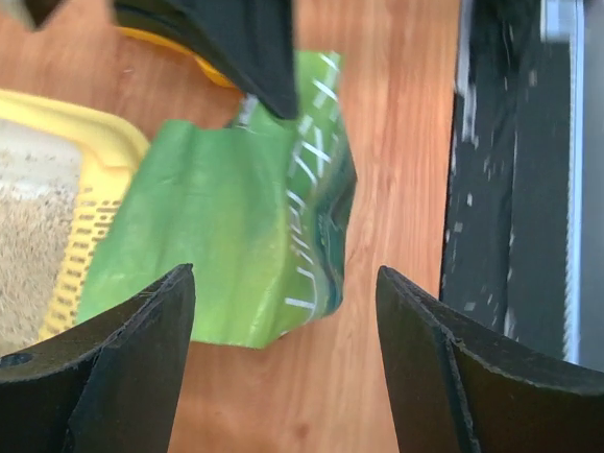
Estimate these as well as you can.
the spot at 427,319 z distance from camera: 10.1 cm.
farthest of the spot at 97,378 and the spot at 518,38: The spot at 518,38.
estimated depth of the spot at 230,396: 43.2 cm.
the spot at 426,69 minus the spot at 63,106 depth: 9.1 cm.
